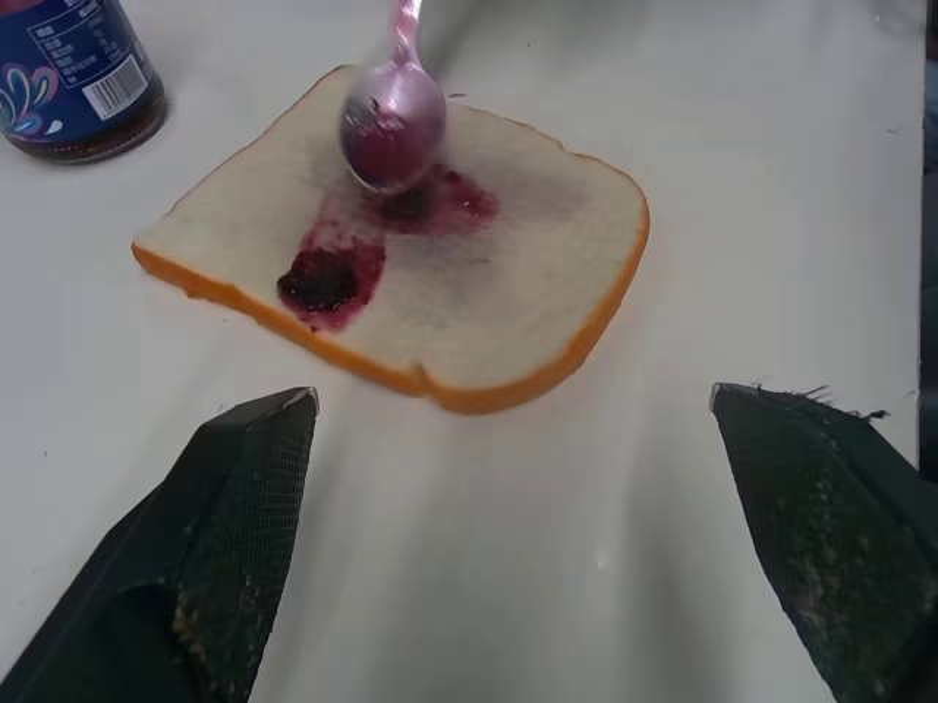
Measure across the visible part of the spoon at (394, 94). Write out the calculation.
True size: about 2.4 cm
Endpoints: (358, 80), (444, 114)
Apparent size = sqrt((444 - 358)^2 + (114 - 80)^2) = 92 px
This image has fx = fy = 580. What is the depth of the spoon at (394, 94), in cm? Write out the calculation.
Depth = focal length * true size / apparent size = 580 * 2.4 / 92 = 15.1 cm
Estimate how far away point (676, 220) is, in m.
0.189
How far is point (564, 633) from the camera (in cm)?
12.5
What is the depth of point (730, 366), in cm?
15.9
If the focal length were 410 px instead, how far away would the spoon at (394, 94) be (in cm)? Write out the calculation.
Depth = focal length * true size / apparent size = 410 * 2.4 / 92 = 10.7 cm
